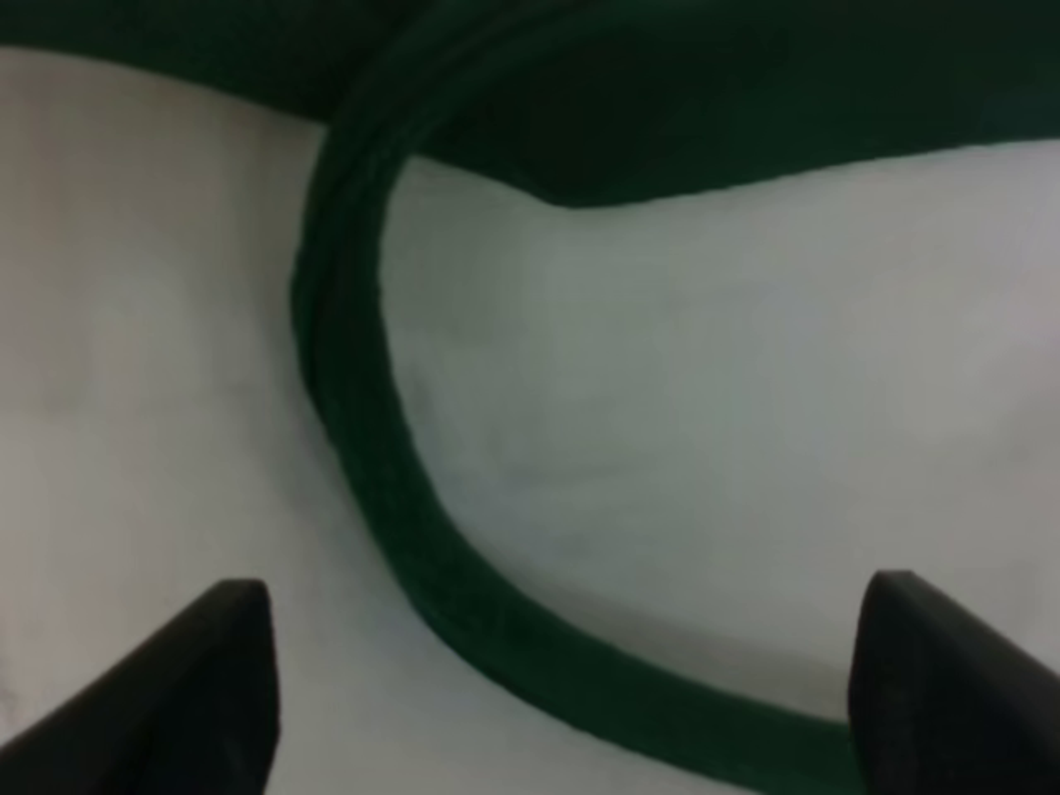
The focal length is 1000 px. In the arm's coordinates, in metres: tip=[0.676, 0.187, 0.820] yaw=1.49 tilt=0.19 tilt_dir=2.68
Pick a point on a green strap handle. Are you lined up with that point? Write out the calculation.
Green strap handle: at (356, 431)
Spot straight below the gripper: (531, 492)
Offset right in the picture ≈ -0.031 m
Offset up in the picture ≈ 0.013 m
Picture right, in the arm's axes = (cos(yaw), sin(yaw)) = (cos(1.49), sin(1.49)) = (0.081, 0.997)
Picture up, in the arm's axes = (-sin(yaw), cos(yaw)) = (-0.997, 0.081)
Move = offset right × picture right + offset up × picture up = -0.031 × (0.081, 0.997) + 0.013 × (-0.997, 0.081) = (-0.015, -0.030) m
Target = tip + move = (0.676, 0.187) + (-0.015, -0.030) = (0.661, 0.157) m
Distance to move = √((-0.015)² + (-0.030)²) = 0.034 m
Lined up (within 0.02 m)? 0.034 ≥ 0.02, so no
